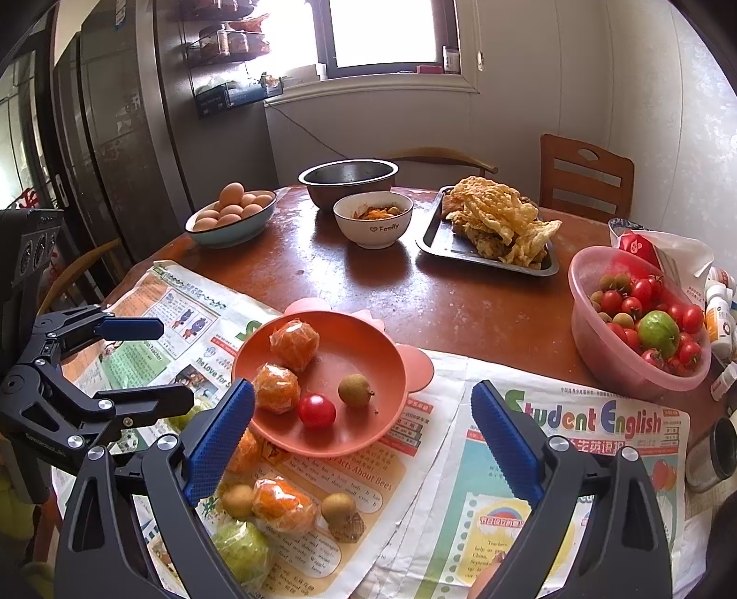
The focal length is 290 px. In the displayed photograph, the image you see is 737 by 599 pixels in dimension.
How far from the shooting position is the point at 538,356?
0.806ft

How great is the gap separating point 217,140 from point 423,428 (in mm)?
1069

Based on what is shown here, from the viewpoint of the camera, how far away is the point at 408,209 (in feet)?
1.24

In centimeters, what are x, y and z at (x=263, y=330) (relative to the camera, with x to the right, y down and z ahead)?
(-10.1, 3.0, 26.4)

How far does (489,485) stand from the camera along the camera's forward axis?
0.531 feet

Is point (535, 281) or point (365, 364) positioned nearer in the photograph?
point (365, 364)

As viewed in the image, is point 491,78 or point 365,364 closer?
point 365,364

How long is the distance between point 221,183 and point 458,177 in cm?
93.1

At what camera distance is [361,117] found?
1.02 meters

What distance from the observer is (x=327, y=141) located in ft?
3.65

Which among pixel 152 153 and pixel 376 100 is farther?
pixel 376 100

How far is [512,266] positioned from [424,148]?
0.92 metres

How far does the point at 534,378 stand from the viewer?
0.22 metres

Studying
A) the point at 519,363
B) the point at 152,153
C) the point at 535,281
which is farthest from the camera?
the point at 152,153

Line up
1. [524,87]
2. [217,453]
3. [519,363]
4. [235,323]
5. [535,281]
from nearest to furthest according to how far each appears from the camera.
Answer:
1. [217,453]
2. [519,363]
3. [235,323]
4. [535,281]
5. [524,87]

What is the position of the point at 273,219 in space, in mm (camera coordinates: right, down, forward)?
(-189, -159, 536)

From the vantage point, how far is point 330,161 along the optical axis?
3.793 feet

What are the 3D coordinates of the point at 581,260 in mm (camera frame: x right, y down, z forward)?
(233, -44, 250)

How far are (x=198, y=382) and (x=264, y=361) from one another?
0.254ft

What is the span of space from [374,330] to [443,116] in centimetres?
107.1

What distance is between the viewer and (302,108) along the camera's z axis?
1.02m

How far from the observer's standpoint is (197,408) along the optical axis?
0.19 meters

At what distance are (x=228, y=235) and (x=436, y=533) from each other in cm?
47.9
